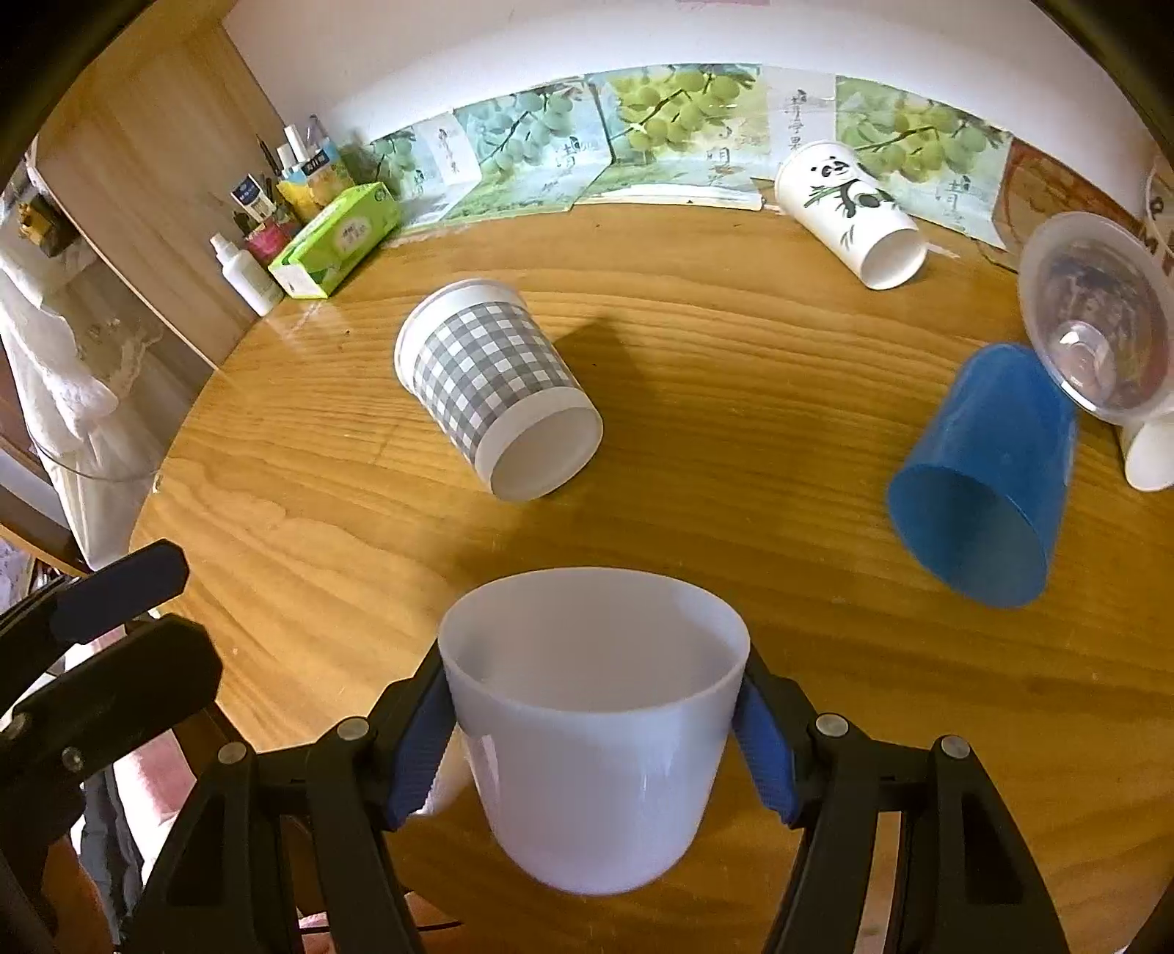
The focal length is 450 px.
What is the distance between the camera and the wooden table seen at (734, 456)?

7.2 in

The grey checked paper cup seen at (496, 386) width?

2.2 in

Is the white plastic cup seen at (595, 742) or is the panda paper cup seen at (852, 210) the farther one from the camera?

the panda paper cup

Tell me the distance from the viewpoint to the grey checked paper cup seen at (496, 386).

6.1 in

